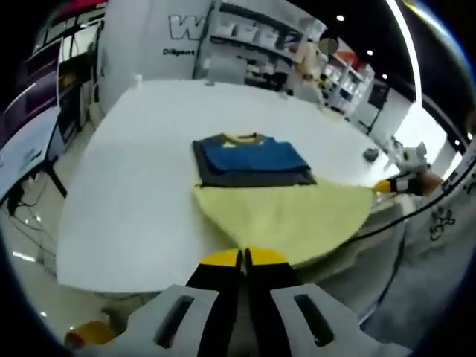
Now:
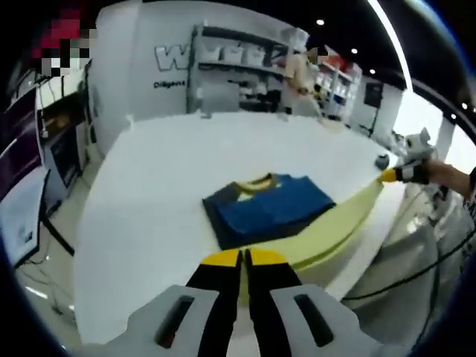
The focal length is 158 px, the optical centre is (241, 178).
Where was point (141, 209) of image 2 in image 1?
[116, 174]
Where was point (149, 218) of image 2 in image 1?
[126, 184]
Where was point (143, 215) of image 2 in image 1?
[118, 181]
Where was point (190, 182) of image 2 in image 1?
[181, 127]
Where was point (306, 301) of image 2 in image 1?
on the gripper
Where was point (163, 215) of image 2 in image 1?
[144, 176]
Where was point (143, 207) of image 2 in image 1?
[117, 170]
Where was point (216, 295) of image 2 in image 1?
on the gripper
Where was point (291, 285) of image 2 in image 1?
on the gripper
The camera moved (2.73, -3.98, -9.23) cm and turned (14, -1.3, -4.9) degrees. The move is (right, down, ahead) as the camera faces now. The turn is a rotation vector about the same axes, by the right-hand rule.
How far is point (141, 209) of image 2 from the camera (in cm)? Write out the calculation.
In image 1: (116, 174)
Lens distortion: too large to triangulate
Estimated depth ≈ 25.9 cm
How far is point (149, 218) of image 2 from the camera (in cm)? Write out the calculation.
In image 1: (126, 184)
Lens distortion: too large to triangulate
Estimated depth ≈ 25.2 cm
